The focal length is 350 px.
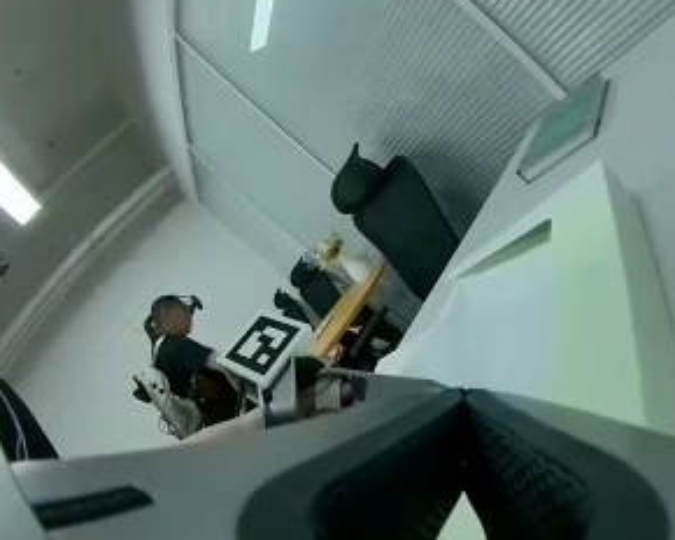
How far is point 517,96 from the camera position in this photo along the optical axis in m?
0.82

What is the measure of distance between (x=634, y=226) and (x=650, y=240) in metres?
0.02

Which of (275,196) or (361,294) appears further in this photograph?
(275,196)

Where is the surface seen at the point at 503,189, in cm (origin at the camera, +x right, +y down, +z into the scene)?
(35.2, -17.3, 68.3)

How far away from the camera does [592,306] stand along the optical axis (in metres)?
0.16

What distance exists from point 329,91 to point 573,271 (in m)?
1.36

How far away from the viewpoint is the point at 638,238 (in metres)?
0.19

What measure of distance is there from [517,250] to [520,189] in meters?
0.33

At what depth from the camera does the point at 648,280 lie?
15.9 centimetres

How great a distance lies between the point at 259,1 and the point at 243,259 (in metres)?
2.96

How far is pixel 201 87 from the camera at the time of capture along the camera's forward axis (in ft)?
6.62

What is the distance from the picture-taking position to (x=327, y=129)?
1532 millimetres

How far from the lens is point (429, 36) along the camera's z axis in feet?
2.84

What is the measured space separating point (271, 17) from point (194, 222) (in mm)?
3000

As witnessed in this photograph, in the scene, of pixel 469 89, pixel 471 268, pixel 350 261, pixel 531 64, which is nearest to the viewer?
pixel 471 268

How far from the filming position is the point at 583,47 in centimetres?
58.3

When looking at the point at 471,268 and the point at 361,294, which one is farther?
the point at 361,294

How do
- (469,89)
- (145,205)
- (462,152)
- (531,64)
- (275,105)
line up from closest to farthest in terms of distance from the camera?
(531,64) < (469,89) < (462,152) < (275,105) < (145,205)

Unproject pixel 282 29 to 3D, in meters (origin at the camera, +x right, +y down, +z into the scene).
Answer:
(-0.272, -0.910, 1.238)

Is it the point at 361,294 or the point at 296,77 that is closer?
the point at 296,77

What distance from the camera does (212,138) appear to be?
2438mm

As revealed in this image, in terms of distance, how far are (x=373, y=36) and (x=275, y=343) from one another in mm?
1064

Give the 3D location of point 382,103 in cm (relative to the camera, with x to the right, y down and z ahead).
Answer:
(13.7, -60.1, 119.4)
